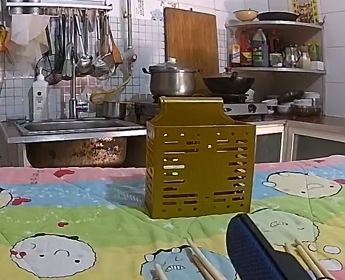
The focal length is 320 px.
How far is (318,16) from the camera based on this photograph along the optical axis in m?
2.140

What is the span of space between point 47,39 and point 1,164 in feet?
2.365

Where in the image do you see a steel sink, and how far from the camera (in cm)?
(70, 135), 116.9 cm

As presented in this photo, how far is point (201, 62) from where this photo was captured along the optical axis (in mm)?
2158

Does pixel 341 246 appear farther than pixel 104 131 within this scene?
No

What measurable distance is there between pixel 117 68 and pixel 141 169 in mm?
1264

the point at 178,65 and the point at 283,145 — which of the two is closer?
the point at 178,65

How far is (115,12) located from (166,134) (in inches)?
62.24

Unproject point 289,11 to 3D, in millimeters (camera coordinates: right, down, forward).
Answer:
(990, -991, 2354)

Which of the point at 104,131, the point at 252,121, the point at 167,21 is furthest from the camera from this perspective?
the point at 167,21

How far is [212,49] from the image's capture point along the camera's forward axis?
2.203 m

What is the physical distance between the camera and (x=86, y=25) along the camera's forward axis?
167.5 centimetres

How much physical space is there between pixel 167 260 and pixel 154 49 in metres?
1.776

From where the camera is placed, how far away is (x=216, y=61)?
223.2cm

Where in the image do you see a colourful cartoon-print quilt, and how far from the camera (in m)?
(39, 261), 0.299 m

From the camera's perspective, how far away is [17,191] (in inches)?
19.27

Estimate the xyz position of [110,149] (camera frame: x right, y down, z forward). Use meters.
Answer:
(-0.263, 0.038, 1.366)

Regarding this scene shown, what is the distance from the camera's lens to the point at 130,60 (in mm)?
1820

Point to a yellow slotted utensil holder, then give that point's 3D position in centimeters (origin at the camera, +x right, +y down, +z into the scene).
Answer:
(199,169), at (3.8, 4.1, 44.8)

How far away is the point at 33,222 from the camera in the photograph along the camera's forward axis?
39.0 cm
